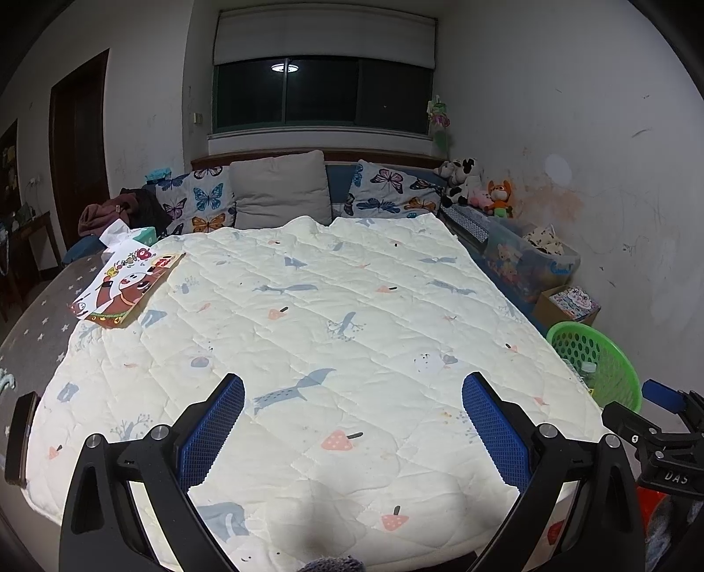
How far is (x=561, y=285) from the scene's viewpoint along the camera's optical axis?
928mm

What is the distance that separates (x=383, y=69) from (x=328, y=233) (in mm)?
2333

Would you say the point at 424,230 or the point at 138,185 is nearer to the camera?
the point at 424,230

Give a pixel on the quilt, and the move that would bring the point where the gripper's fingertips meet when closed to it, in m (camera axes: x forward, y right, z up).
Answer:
(335,308), offset (0.261, -0.023, 0.021)

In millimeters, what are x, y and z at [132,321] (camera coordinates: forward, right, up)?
(333, -355, -36)

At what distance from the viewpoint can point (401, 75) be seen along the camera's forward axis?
1870 mm

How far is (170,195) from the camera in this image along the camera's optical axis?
1.369 metres

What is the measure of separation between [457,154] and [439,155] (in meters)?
0.302

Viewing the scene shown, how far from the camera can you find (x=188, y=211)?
4.616 feet

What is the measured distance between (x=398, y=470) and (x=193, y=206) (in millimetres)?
1744

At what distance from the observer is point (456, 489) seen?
181 mm

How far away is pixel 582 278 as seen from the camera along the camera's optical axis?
2.866 ft

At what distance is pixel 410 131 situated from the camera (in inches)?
87.10

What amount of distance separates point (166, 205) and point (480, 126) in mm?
2180

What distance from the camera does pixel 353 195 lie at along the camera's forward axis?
5.290 feet

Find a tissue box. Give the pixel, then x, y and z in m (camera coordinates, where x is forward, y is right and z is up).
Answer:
(143, 236), at (0.526, -0.528, 0.160)

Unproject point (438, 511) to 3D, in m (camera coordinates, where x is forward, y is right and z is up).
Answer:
(0.165, 0.072, -0.177)

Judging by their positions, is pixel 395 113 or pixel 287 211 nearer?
pixel 287 211

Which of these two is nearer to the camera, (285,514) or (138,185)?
(285,514)

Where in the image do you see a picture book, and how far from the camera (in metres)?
(128, 286), 0.396 metres
